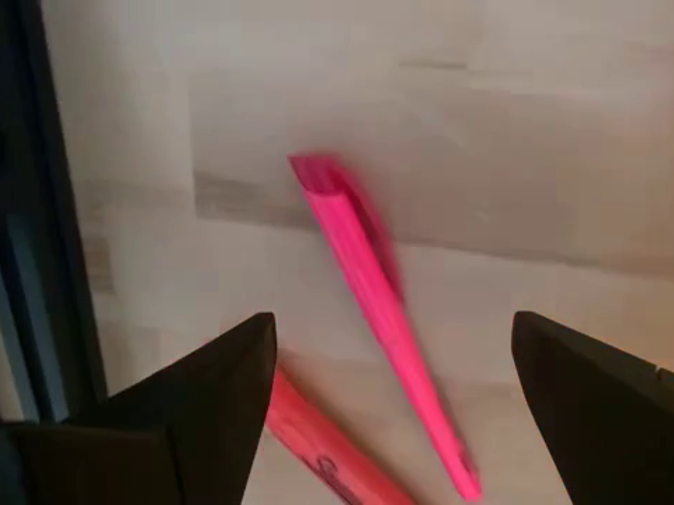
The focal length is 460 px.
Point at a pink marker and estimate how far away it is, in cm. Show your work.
Location: (302, 428)
Edges: (312, 469), (344, 435)
Apparent size = sqrt((344 - 312)**2 + (469 - 435)**2) = 47 px
Actual size ~ 1.6 cm
Distance = focal length * actual size / apparent size = 460 * 1.6 / 47 = 15.7 cm
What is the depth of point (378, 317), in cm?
14.1
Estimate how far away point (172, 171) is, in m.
0.141
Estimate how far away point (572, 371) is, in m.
0.082
